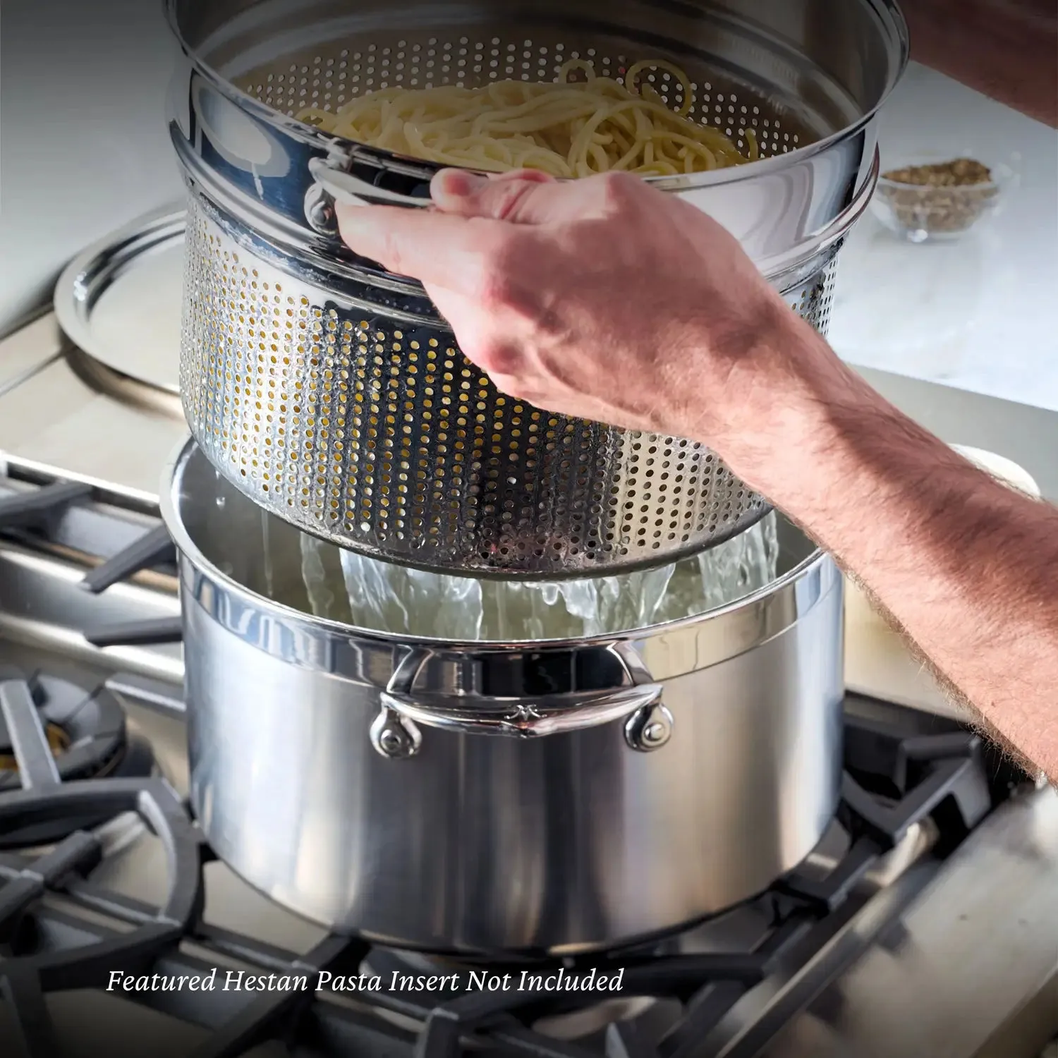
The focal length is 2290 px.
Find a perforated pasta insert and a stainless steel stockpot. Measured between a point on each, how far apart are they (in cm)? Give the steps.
Perforated pasta insert: at (429, 437), depth ≈ 72.2 cm
Stainless steel stockpot: at (501, 749), depth ≈ 78.4 cm
Offset across the image ≈ 10.7 cm
Depth offset = 78.4 − 72.2 = 6.2 cm
Total distance = √(offset across the image² + depth offset²) = √(10.7² + 6.2²) = 12.4 cm
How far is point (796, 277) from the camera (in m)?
0.729
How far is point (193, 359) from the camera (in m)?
0.773
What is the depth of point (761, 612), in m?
0.798
